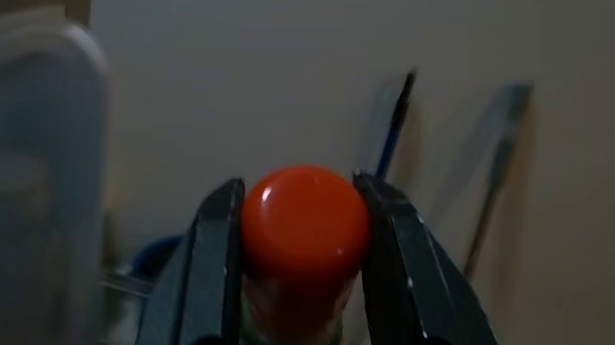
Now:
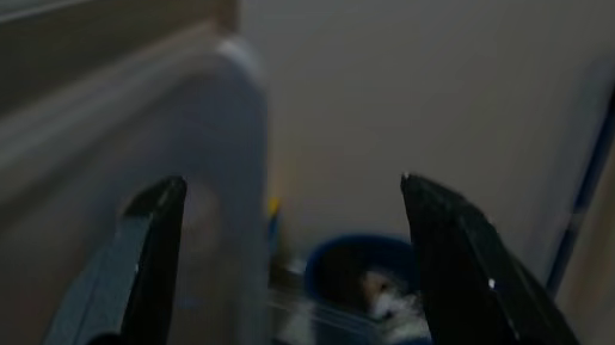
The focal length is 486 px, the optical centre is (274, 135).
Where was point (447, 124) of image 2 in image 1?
[265, 132]
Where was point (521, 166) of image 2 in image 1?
hidden
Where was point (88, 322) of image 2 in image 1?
on the gripper
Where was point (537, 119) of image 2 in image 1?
[339, 131]
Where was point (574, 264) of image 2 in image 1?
hidden
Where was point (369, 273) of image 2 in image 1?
hidden
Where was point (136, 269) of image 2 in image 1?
on the gripper
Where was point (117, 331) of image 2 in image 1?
on the gripper
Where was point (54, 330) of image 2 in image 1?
on the gripper
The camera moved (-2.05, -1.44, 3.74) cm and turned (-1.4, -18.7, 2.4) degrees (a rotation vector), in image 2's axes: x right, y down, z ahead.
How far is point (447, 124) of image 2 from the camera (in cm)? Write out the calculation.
Match in image 1: (265, 132)
Lens distortion: small
Without the rotation = (265, 132) rotated by (1.4, 18.7, -2.4) degrees = (428, 117)
Parallax in x = 428 - 447 = -19 px
Pixels from centre = 428 - 274 = 154 px
Depth = (focal length * move right - pixels from centre * move ahead) / parallax = (486 * (-2.05) - 154 * 3.74) / (-19) = (-996.3 - 575.96) / (-19) = -1572.26 / (-19) = 82.8 cm
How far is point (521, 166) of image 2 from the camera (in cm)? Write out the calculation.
Match in image 1: hidden, so can't triangulate
Depth: about 80.2 cm
